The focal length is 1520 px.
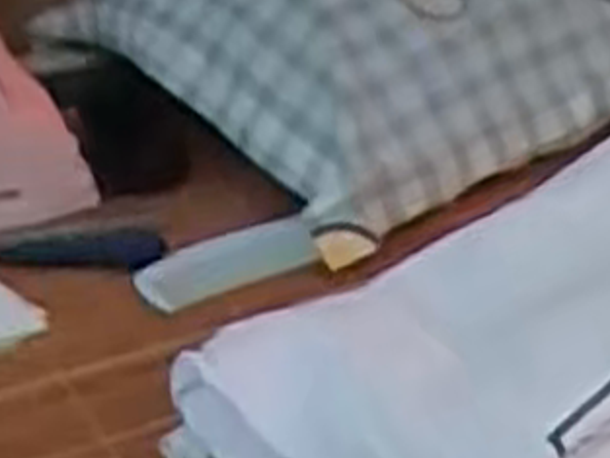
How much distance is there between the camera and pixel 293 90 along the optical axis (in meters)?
0.92

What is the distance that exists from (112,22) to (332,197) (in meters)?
0.25

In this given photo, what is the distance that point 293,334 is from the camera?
1.874ft

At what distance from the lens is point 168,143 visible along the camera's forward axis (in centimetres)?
92.9

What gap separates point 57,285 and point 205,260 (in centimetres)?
7.9

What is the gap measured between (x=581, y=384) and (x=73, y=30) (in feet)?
1.85

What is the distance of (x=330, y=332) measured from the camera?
22.70 inches

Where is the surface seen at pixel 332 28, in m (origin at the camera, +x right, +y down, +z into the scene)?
(0.017, -0.119, 0.911)

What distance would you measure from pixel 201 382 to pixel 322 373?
1.69 inches

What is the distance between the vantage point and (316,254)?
861 millimetres

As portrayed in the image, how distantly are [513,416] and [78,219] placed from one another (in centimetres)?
41.8

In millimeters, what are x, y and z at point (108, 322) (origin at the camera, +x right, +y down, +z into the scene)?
(-101, 49, 820)

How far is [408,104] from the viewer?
35.56 inches

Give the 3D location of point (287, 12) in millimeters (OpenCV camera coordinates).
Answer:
(-10, -133, 953)

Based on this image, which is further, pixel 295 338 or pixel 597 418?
pixel 295 338

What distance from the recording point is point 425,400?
0.54m

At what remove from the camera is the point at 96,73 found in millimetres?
956

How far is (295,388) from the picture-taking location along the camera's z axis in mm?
550

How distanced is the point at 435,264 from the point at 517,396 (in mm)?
115
